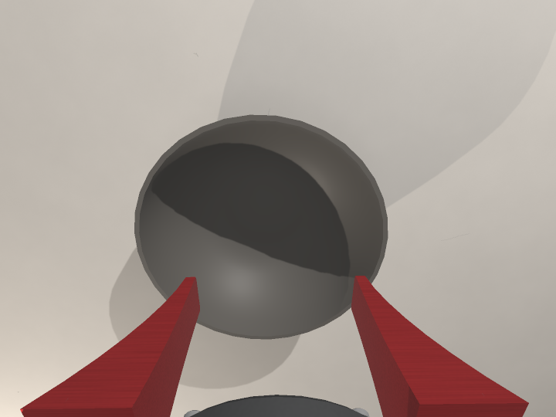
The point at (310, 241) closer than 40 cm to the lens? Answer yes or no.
yes
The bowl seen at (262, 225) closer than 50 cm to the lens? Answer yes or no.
yes
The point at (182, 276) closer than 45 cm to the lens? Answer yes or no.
yes
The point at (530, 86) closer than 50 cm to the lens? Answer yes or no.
yes
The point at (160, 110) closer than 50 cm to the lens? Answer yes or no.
yes
